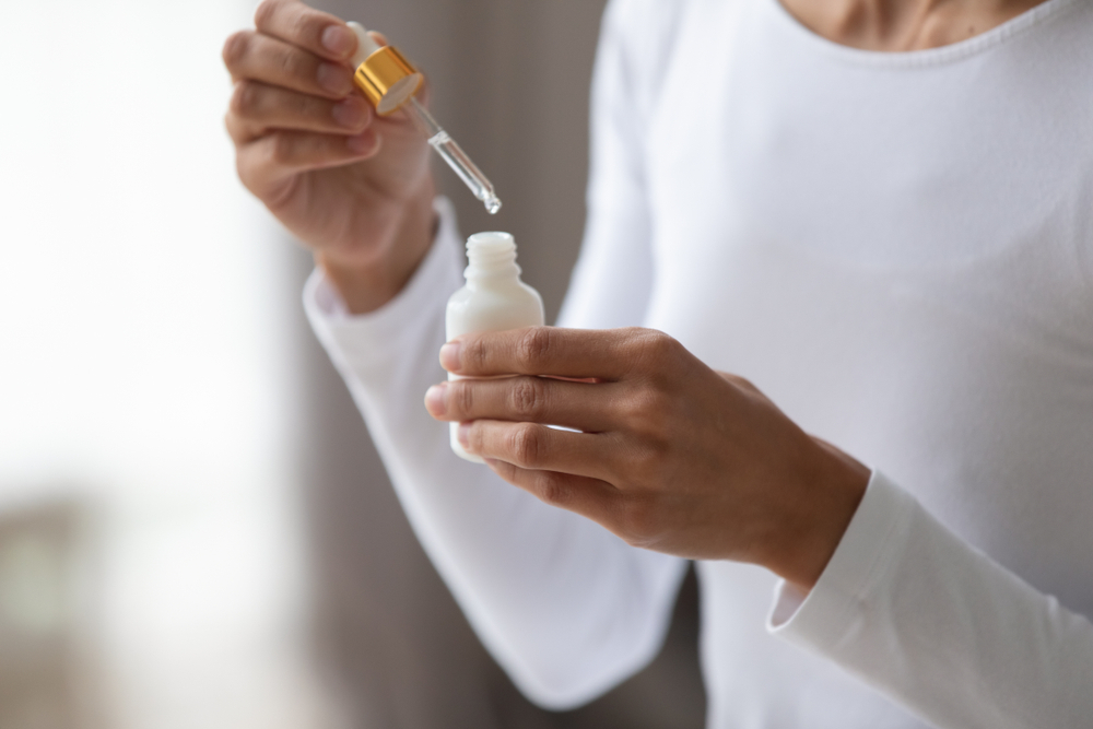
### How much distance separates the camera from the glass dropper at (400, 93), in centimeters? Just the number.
44.4

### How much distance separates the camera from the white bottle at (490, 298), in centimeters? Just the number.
40.0

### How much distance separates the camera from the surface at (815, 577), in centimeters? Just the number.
41.0

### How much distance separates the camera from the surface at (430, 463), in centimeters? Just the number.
55.5

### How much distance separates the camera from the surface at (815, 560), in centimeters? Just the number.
40.7

